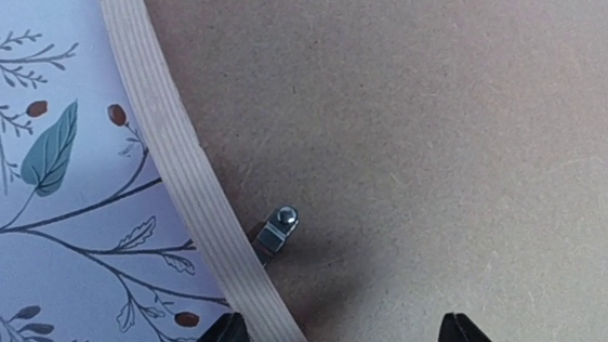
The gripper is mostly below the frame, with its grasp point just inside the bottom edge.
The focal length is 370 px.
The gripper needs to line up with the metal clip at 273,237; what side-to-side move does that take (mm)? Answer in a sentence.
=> In the left-right direction, the metal clip at 273,237 is displaced from the claw by 24 millimeters left.
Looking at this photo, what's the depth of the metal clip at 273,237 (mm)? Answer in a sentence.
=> The metal clip at 273,237 sits 118 millimeters from the camera.
